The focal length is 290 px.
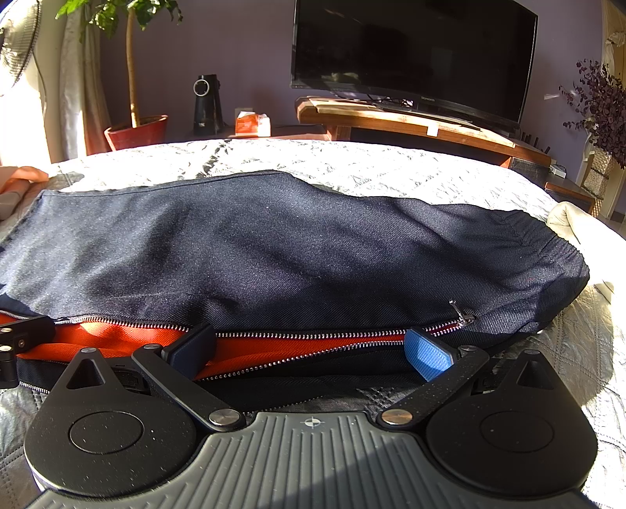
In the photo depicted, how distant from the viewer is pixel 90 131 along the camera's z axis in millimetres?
809

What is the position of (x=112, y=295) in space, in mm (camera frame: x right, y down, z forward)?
(-129, 21, 156)

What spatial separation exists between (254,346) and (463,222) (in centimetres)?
19.1

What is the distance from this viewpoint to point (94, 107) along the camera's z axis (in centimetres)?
77.9

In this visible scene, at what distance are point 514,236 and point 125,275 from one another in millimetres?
300

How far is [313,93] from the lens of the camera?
114.0cm

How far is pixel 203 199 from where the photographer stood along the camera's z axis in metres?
0.267

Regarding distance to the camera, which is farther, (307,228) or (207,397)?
(307,228)

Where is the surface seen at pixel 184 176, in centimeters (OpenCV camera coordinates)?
(-16.3, -11.0, 33.8)

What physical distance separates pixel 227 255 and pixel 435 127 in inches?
38.01

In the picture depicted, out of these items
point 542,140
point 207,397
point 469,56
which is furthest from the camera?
point 542,140

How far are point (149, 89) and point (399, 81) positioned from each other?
1.088 m

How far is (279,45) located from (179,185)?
1.105 metres

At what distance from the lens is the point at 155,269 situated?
0.186 meters

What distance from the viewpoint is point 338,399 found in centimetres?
12.7

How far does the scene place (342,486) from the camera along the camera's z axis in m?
0.037

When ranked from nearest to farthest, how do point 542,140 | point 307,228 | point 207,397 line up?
point 207,397, point 307,228, point 542,140

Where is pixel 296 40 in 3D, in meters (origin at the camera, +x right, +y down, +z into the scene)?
(-0.054, -0.758, 0.788)

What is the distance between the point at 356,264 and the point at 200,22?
1.347m

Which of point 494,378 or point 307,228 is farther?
point 307,228

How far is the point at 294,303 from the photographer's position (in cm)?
17.0

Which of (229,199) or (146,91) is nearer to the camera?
(229,199)

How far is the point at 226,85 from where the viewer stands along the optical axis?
3.536 ft
